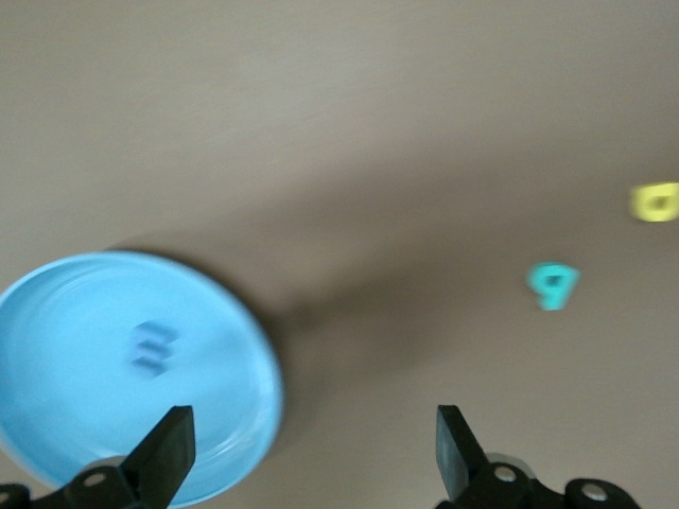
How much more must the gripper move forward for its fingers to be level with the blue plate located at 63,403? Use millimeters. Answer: 123 mm.
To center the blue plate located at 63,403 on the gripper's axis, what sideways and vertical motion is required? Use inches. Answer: 7 in left; 2 in down.
